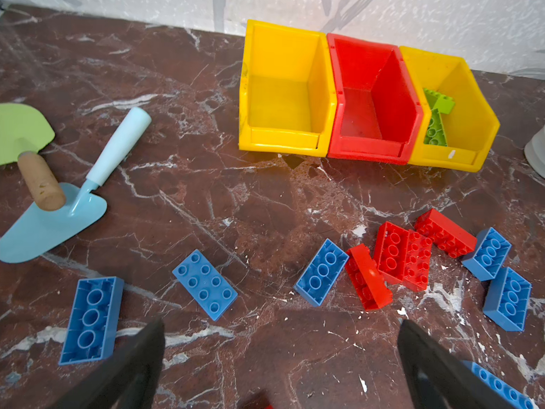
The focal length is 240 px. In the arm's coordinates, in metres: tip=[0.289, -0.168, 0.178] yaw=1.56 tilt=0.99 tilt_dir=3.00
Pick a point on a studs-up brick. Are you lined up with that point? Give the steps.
Studs-up brick: at (509, 291)
Where the gripper would land if it went straight down: (249, 337)
Gap right in the picture ≈ 0.312 m
Gap up in the picture ≈ 0.043 m
Picture right, in the arm's axes = (cos(yaw), sin(yaw)) = (cos(1.56), sin(1.56)) = (0.011, 1.000)
Picture up, in the arm's axes = (-sin(yaw), cos(yaw)) = (-1.000, 0.011)
Move = gap right × picture right + gap up × picture up = 0.312 × (0.011, 1.000) + 0.043 × (-1.000, 0.011) = (-0.040, 0.312) m
Goal = tip + move = (0.289, -0.168) + (-0.040, 0.312) = (0.249, 0.144) m
Length of the move = √((-0.040)² + 0.312²) = 0.315 m
Lined up (within 0.02 m)? 0.315 ≥ 0.02, so no
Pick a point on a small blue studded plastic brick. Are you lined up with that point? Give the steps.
Small blue studded plastic brick: at (196, 274)
Where the gripper would land if it went straight down: (249, 337)
Gap right in the picture ≈ -0.059 m
Gap up in the picture ≈ 0.053 m
Picture right, in the arm's axes = (cos(yaw), sin(yaw)) = (cos(1.56), sin(1.56)) = (0.011, 1.000)
Picture up, in the arm's axes = (-sin(yaw), cos(yaw)) = (-1.000, 0.011)
Move = gap right × picture right + gap up × picture up = -0.059 × (0.011, 1.000) + 0.053 × (-1.000, 0.011) = (-0.054, -0.058) m
Goal = tip + move = (0.289, -0.168) + (-0.054, -0.058) = (0.235, -0.226) m
Length of the move = √((-0.054)² + (-0.058)²) = 0.079 m
Lined up (within 0.02 m)? 0.079 ≥ 0.02, so no
